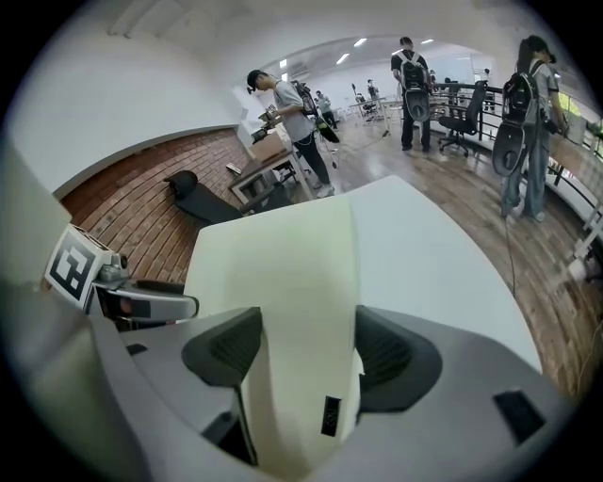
1. distance from camera to point (366, 158), in m?
2.14
2. How big is the depth gap between point (315, 189) and point (259, 170), in m?
0.71
3. Tell me the distance between the camera and point (392, 287). Report lengths in m.
0.21
4. Report the depth value at point (323, 129). Report lengths in m.
1.36
